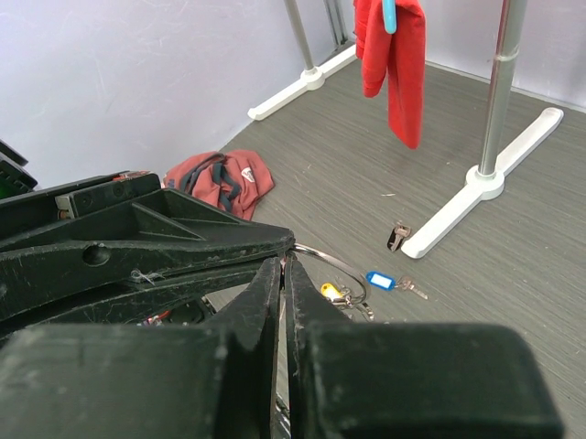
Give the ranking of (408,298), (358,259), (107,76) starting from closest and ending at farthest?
(408,298) < (358,259) < (107,76)

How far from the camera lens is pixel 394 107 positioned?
523 millimetres

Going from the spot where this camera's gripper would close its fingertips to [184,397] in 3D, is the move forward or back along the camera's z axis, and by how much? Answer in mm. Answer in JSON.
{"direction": "back", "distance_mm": 115}

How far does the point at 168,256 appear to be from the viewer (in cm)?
14.4

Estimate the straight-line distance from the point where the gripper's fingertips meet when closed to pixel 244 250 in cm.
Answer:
1.7

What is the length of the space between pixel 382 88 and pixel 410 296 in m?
0.493

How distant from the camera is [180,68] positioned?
31.14 inches

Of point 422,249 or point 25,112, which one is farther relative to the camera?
point 25,112

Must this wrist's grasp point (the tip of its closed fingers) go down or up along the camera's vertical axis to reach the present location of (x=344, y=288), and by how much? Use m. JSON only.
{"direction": "down", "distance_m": 0.089}

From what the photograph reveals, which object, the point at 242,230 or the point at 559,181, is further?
the point at 559,181

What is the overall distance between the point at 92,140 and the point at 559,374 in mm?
894

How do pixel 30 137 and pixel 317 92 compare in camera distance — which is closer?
pixel 30 137

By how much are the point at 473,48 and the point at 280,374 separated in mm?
721

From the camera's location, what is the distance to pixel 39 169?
732 mm

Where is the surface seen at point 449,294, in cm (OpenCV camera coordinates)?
(23.9, 10.5, 53.0)

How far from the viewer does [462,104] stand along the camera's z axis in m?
0.711

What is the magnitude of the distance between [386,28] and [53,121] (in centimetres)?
65.7

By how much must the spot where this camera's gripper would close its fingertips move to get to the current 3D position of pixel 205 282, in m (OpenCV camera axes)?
(-0.032, 0.007, 0.000)

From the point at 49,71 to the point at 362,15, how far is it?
57.2cm

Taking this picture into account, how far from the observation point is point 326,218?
0.677 metres

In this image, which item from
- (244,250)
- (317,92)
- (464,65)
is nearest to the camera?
(244,250)

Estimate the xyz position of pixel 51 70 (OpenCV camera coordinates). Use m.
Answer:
(-0.435, -0.281, 0.654)

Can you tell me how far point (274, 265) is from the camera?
136 mm

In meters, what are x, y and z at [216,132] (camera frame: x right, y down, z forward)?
(-0.186, -0.237, 0.931)

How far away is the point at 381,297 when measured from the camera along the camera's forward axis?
562 mm

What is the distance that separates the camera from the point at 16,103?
0.648 m

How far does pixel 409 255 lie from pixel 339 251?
12.3 cm
